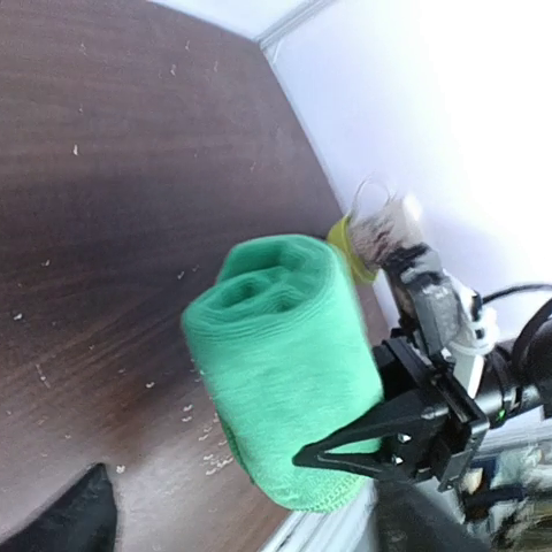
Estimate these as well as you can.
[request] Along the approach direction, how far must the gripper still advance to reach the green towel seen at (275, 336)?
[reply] 0.077 metres
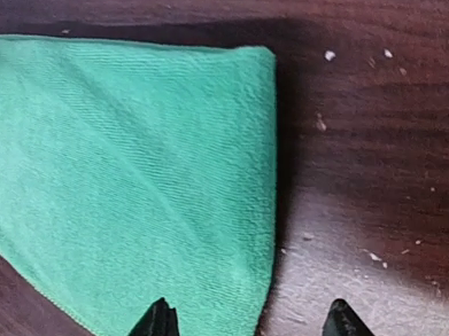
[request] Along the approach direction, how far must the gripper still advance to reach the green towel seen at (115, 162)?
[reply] 0.084 metres
